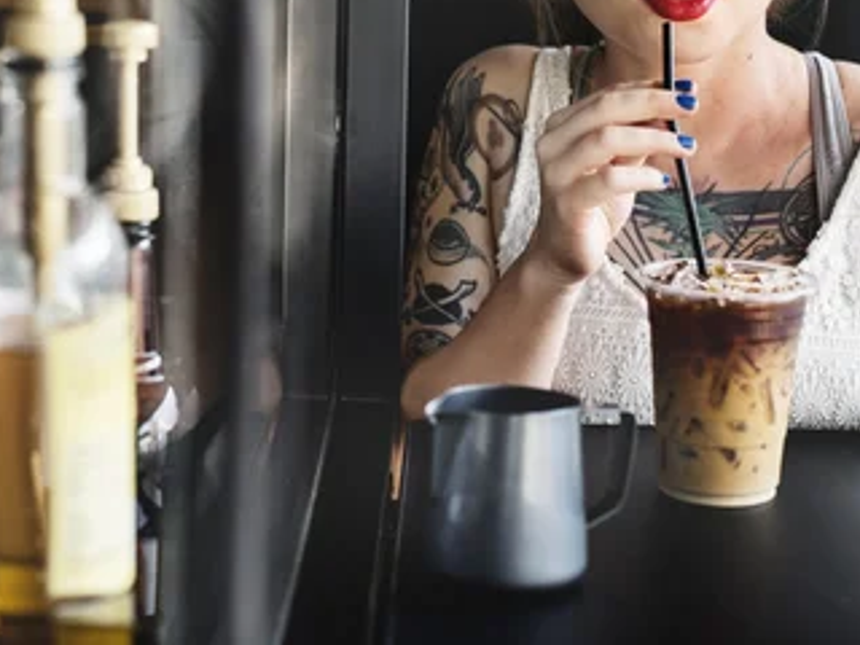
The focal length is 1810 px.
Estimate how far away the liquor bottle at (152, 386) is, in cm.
65.6
